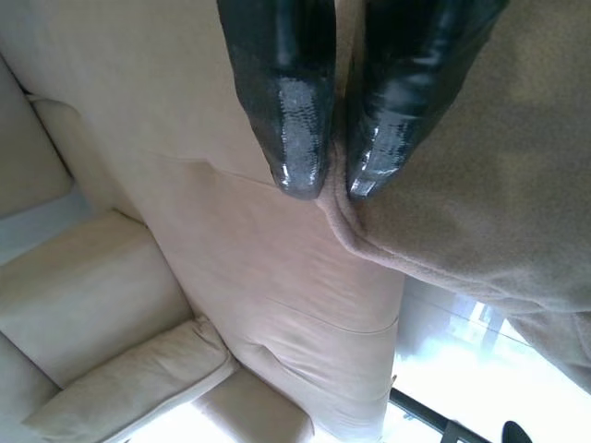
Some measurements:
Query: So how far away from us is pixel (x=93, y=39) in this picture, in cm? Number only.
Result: 52.6
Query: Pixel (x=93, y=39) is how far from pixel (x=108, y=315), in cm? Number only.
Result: 64.7
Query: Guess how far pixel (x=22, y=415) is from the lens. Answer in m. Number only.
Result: 0.898
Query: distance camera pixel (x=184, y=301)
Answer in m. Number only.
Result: 1.025
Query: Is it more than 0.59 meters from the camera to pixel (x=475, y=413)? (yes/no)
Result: yes
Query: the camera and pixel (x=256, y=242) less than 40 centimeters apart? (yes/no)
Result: no
